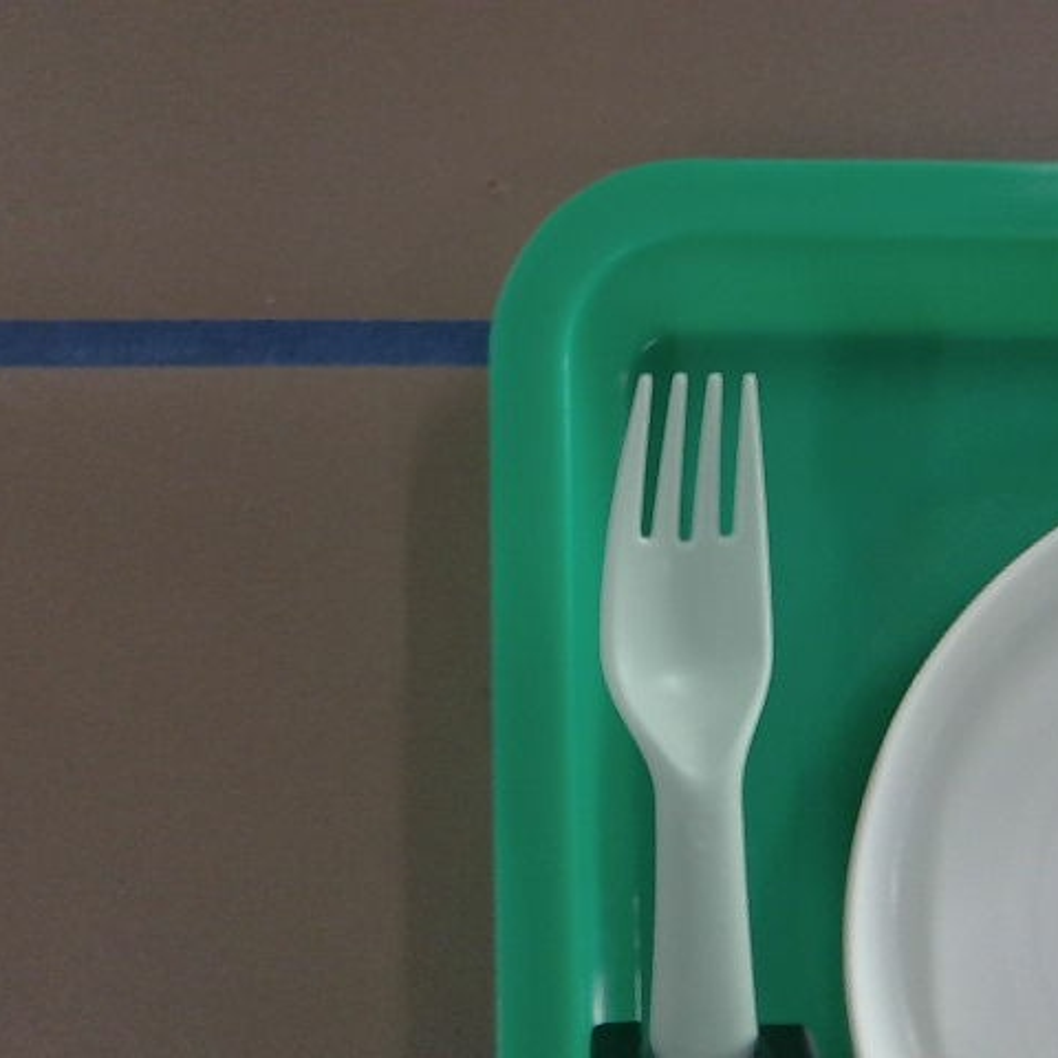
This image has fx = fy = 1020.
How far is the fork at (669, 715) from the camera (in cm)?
14.9
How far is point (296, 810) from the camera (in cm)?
20.5
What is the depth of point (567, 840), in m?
0.171
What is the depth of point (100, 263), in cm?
21.2
